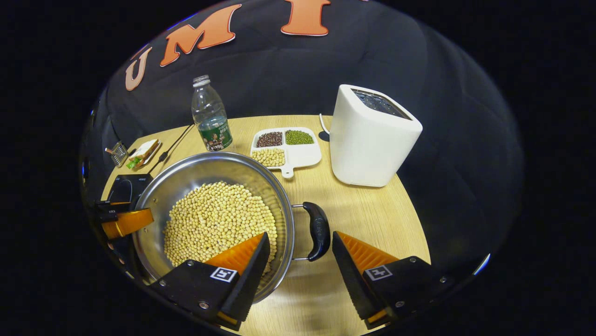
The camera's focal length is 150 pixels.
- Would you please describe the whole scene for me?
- A wide-angle camera looks over a light wooden table holding a metal pot of pale yellow beans, a plastic bottle, a white box-shaped device and a white divided tray with dark, green and pale contents. Black and orange gripper fingers reach in from the bottom of the view. Behind the table is a dark backdrop with large orange letters on it.
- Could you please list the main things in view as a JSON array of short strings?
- ["metal pot with a black handle", "pale yellow beans", "plastic bottle", "white divided tray", "white box-shaped device", "wooden table", "gripper fingers", "dark backdrop", "orange letters"]
- How far into the scene is the plastic bottle located at (x=209, y=117), counting from the camera in inches? A rough figure will do.
- Close to 8 inches.
- What depth does the camera see the point located at (x=372, y=135) at in inches? A rough figure will do.
- Looks like 7 inches.
- Estimate depth: pixel (x=271, y=158). In inches, please. A rough figure will do.
- The depth is 12 inches.
- What's the range from the camera to the pot located at (x=186, y=170) in inches? A rough figure will do.
- I'd estimate 8 inches.
